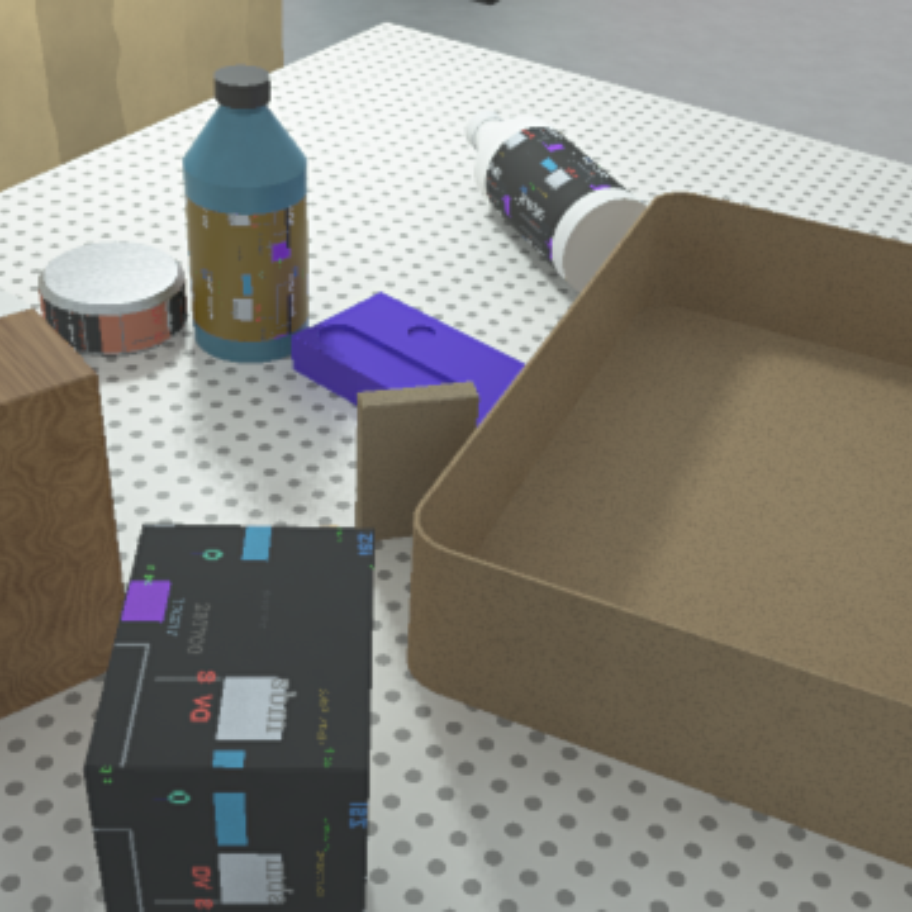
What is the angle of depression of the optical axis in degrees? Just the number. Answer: 36
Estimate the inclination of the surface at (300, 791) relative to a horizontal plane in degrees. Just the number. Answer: 90
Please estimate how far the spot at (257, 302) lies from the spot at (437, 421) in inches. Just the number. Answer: 7.2
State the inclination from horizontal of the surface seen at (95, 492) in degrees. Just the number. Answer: 90
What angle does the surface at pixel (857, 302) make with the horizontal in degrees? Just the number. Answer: 90
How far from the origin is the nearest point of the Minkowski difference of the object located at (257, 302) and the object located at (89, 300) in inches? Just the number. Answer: 0.2
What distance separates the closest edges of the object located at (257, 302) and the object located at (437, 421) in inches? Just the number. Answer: 6.3
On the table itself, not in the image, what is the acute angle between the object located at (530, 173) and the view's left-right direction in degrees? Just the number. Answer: 66
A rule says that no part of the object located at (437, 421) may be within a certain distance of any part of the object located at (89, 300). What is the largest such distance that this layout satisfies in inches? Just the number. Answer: 7.8
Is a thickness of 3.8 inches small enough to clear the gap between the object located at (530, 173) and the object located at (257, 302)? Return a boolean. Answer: True
